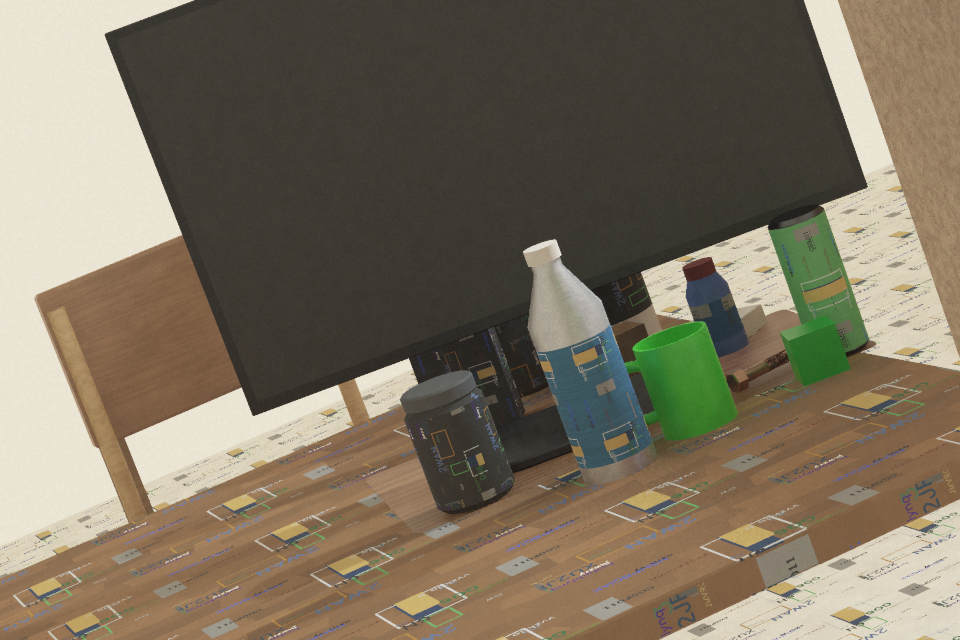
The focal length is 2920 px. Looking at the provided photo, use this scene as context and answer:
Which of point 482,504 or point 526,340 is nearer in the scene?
point 482,504

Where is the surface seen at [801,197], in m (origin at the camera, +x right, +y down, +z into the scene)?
(0.295, -0.113, 2.680)

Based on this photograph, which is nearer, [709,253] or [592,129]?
[592,129]

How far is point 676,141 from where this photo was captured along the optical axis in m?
2.664

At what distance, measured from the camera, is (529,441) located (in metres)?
2.679

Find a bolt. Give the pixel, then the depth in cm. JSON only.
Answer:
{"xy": [754, 371], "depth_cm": 262.2}

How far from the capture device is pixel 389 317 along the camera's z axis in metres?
2.674

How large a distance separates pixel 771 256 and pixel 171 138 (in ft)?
15.085

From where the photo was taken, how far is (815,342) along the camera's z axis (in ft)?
8.351

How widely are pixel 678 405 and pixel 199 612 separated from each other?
45.6 centimetres

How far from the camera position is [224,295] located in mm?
2661

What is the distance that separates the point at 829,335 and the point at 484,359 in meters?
0.398

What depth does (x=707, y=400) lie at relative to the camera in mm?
2515

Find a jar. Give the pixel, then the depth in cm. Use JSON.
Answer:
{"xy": [457, 442], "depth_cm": 253.2}

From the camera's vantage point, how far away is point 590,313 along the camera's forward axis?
2.454 metres

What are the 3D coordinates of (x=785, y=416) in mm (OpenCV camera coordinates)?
(259, 82, 2477)

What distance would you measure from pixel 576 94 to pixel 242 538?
0.530 m

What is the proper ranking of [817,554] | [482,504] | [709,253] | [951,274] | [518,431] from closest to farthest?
[817,554] → [482,504] → [518,431] → [951,274] → [709,253]

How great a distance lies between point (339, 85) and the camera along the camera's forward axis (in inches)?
103.80
